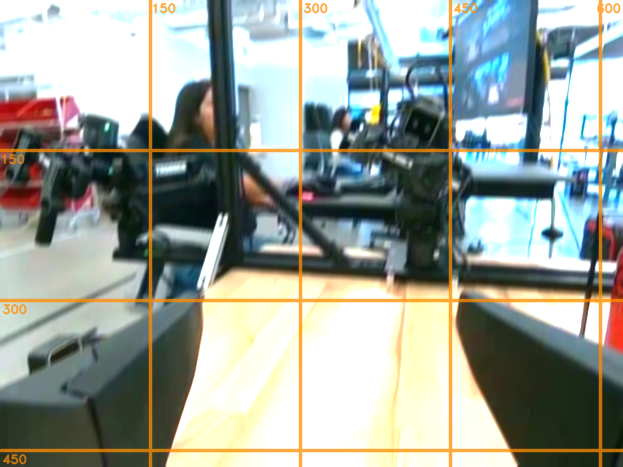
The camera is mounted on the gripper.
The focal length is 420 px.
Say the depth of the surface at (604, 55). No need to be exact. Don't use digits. fifteen feet
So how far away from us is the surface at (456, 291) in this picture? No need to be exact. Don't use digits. two feet
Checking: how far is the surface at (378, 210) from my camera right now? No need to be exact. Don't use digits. four feet
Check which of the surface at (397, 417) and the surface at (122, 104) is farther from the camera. the surface at (122, 104)
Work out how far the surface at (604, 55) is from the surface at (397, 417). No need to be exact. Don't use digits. eighteen feet
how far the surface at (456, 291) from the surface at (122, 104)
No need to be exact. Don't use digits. eighteen feet
